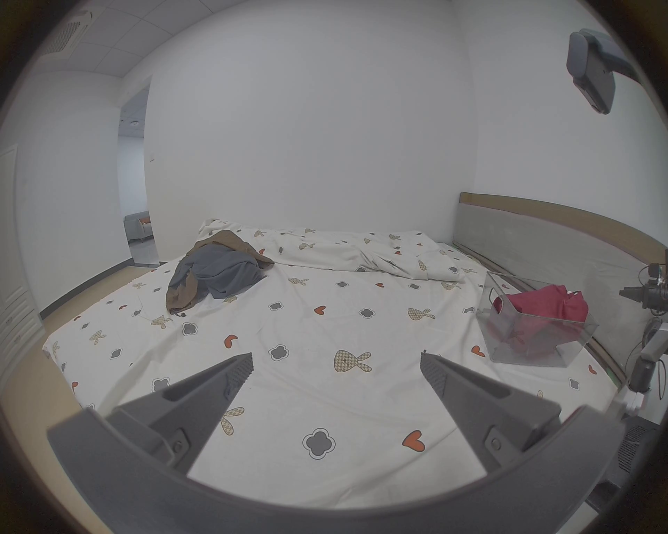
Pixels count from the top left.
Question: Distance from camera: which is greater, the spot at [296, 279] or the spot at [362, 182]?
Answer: the spot at [362, 182]

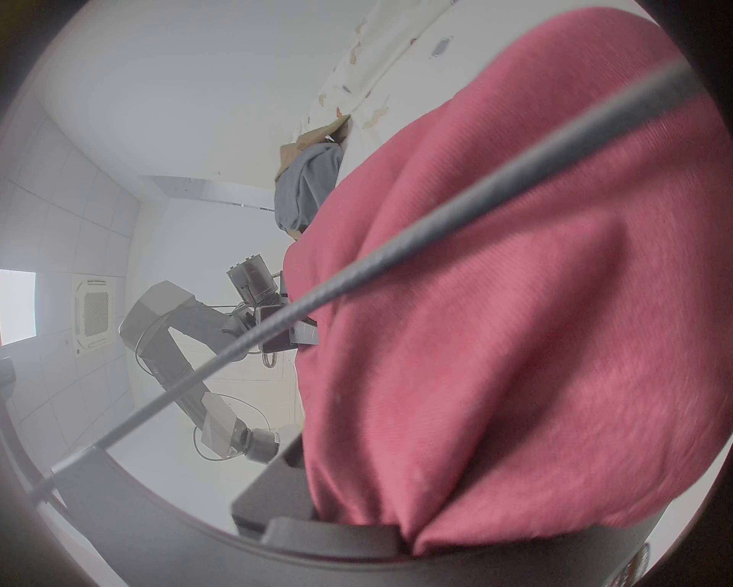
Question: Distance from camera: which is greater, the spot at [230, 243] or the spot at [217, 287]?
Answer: the spot at [230, 243]

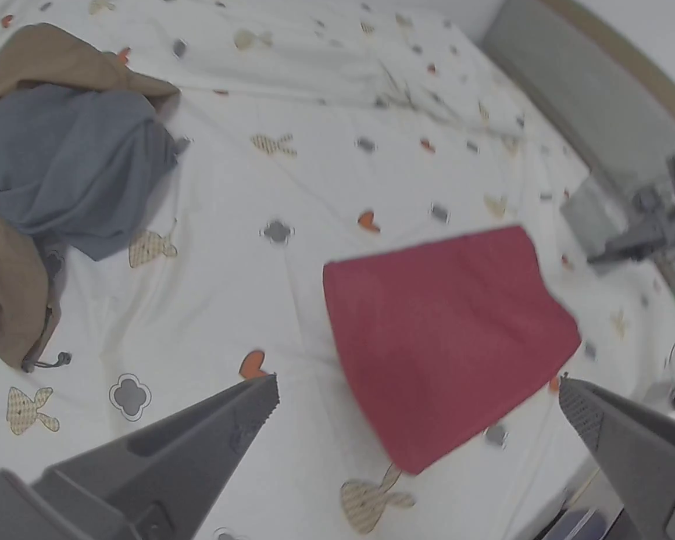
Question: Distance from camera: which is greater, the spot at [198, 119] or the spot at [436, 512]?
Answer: the spot at [198, 119]

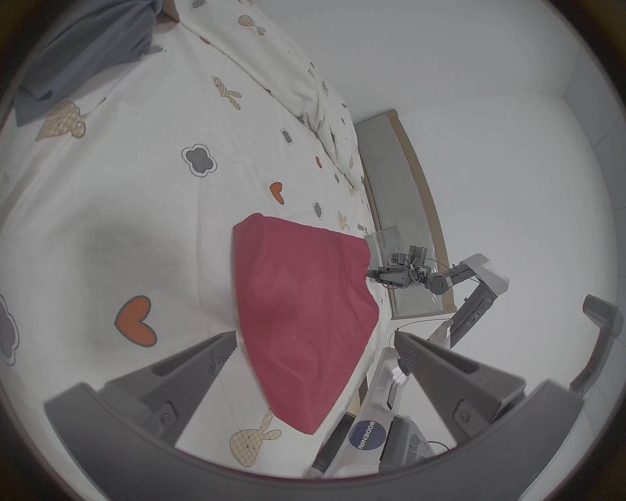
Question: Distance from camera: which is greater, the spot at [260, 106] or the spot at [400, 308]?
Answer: the spot at [400, 308]

